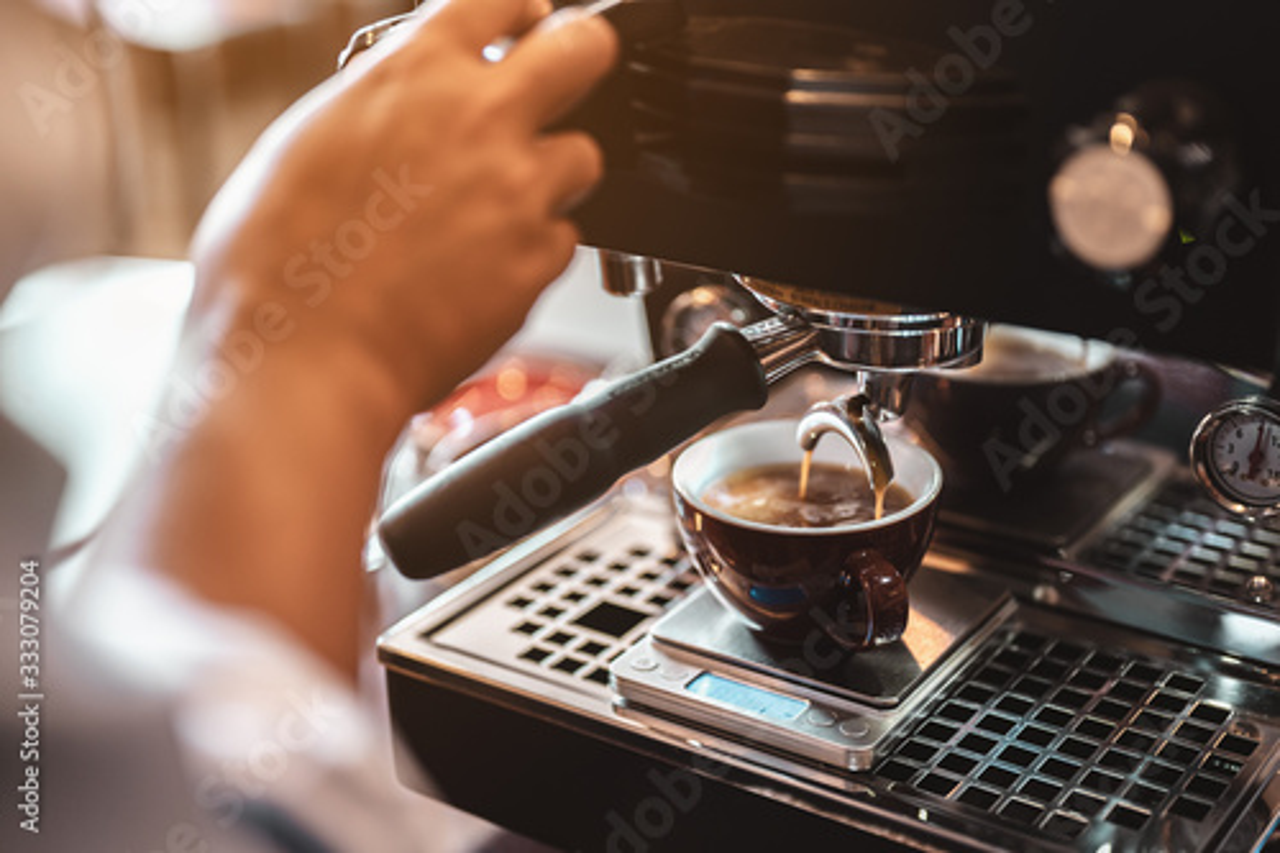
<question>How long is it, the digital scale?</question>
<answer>138 millimetres</answer>
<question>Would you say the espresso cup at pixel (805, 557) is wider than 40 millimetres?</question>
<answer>yes</answer>
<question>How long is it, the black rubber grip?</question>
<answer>128 millimetres</answer>
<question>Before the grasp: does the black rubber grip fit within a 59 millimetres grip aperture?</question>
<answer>yes</answer>
